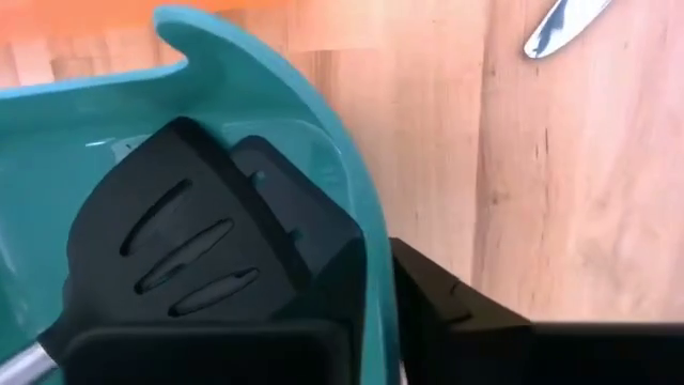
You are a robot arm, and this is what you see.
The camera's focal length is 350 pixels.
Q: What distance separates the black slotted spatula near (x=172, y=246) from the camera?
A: 5.9 in
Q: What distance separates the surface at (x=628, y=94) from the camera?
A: 6.1 in
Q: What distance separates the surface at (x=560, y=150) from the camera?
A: 6.5 in
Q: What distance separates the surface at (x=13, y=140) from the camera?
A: 6.8 in
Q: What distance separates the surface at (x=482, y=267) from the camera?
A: 7.2 in
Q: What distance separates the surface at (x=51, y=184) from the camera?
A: 7.2 in
